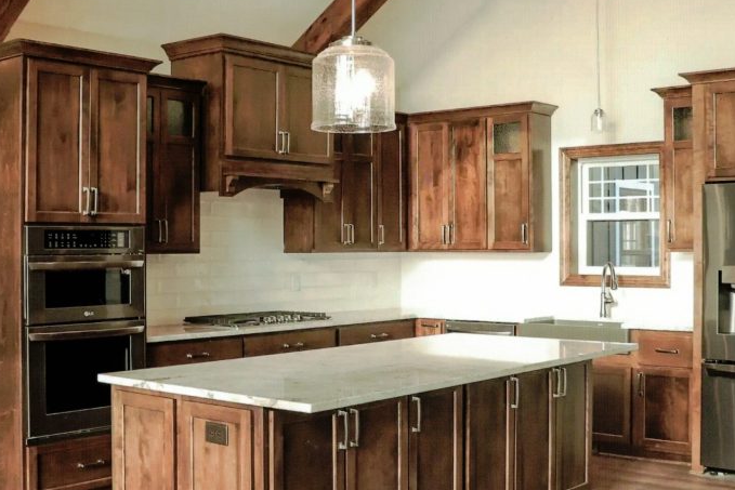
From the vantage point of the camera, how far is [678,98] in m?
6.58

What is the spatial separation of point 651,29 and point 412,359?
379cm

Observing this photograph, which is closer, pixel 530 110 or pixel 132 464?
pixel 132 464

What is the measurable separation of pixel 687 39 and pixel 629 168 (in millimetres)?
1012

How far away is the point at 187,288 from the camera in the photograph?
663cm

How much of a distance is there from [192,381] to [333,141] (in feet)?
11.7

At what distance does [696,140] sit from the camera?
6.09 metres

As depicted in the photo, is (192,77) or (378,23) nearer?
(192,77)

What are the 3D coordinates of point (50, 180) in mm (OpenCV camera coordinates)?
(-1694, -347, 5195)

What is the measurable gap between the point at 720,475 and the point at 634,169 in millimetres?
2347

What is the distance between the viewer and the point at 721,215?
5986 mm

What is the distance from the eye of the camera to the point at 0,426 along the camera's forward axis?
5217 mm

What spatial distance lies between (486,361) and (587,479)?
1.20 m

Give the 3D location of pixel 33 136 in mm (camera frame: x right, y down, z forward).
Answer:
(-1758, -569, 5114)

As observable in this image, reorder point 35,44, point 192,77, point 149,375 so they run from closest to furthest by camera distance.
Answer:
point 149,375 → point 35,44 → point 192,77

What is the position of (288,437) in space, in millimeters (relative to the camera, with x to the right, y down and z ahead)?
(-282, 688, 3465)

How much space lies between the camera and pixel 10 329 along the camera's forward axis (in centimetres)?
515

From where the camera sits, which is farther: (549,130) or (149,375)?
(549,130)

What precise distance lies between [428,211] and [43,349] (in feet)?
11.8

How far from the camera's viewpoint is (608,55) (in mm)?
7270

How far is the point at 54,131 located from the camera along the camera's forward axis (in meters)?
5.22

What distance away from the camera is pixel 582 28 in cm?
741

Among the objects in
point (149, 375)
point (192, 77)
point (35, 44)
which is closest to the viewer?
point (149, 375)
